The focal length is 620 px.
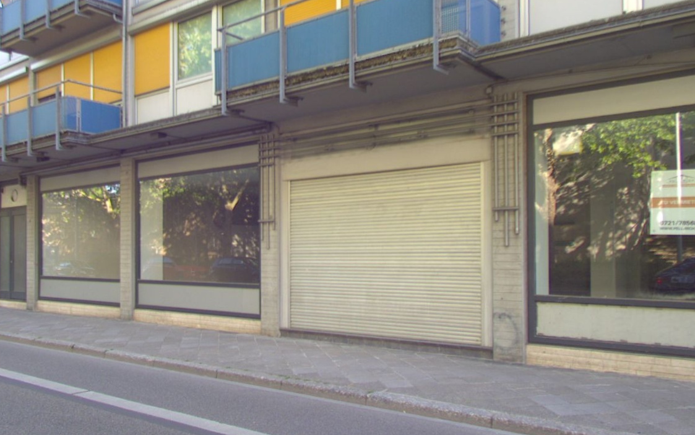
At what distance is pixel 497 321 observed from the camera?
27.5 ft

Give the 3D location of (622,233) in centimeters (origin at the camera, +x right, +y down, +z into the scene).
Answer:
(520, 32, 1288)

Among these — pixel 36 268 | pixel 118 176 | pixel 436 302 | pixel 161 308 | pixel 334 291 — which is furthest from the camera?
pixel 36 268

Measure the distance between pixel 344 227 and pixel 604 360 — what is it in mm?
3919

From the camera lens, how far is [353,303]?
9639 millimetres

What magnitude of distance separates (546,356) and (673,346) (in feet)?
4.34

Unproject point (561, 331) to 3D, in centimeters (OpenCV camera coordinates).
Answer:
(257, 137, 804)

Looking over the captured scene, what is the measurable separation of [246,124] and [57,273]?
796 centimetres

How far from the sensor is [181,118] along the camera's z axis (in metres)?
10.5

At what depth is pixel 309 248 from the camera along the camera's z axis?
1014cm

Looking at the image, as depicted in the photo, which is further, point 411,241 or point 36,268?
point 36,268

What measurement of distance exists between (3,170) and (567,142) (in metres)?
13.1

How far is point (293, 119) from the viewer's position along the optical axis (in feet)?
33.6

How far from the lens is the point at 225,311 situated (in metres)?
11.1

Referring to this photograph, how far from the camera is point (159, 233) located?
13112 mm

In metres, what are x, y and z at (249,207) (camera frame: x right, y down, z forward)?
(-3.49, -0.33, 21.70)

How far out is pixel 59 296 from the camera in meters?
14.1

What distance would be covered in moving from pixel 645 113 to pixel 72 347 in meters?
8.79

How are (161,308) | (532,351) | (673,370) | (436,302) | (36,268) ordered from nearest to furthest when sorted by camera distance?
(673,370), (532,351), (436,302), (161,308), (36,268)

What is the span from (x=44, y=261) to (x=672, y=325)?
13494 millimetres

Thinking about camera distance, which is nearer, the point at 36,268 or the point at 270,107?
the point at 270,107

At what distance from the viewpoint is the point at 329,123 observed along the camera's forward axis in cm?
990
